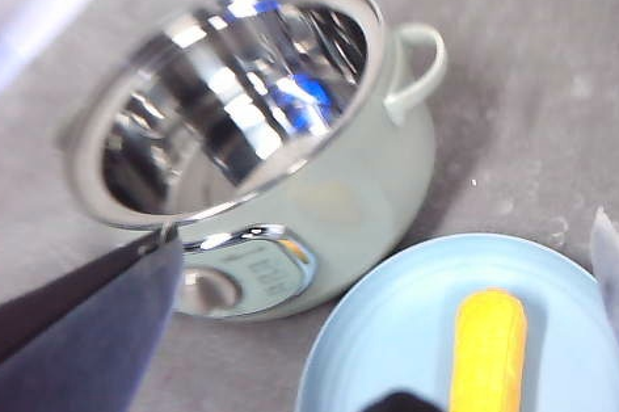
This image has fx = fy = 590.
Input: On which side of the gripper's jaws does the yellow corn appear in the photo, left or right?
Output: right
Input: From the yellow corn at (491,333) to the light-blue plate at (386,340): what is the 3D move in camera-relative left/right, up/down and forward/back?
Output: left by 0.058 m; down by 0.023 m; forward by 0.054 m
